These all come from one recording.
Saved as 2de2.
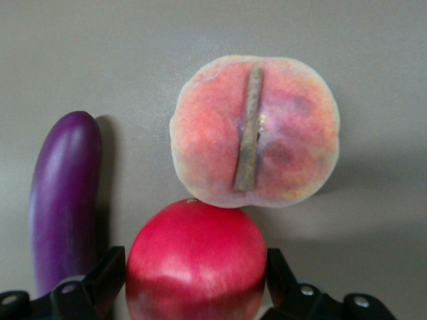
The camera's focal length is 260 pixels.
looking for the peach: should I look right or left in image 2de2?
Right
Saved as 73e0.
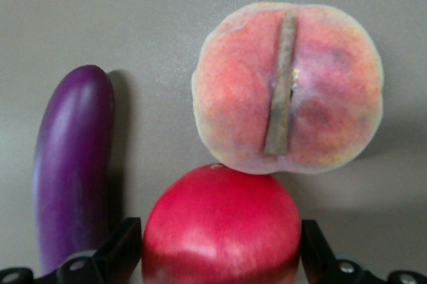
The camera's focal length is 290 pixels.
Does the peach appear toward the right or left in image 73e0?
Right
